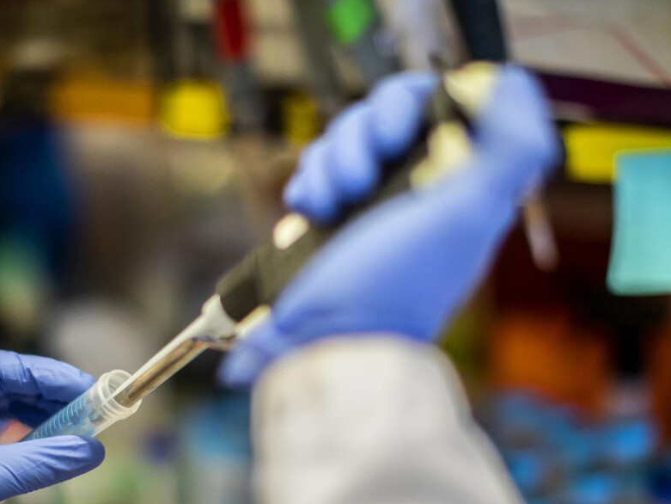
Prompt: width of the blue nitrile glove at x=408, y=228, in cm? Answer in JSON.
Response: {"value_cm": 8.1}

Prompt: How far back from the lens is the blue nitrile glove at x=408, y=228, in cm? Answer in JSON.
Response: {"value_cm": 52.0}

